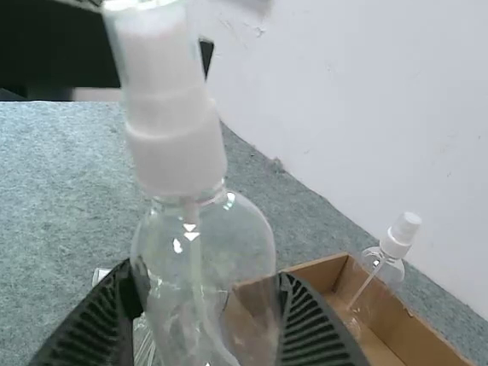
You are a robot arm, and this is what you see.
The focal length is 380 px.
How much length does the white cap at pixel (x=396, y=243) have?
4.1 cm
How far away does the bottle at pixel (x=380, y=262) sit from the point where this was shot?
34.1 cm
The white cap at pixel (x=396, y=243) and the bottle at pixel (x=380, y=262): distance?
2.8 cm
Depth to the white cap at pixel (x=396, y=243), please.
32.2 cm
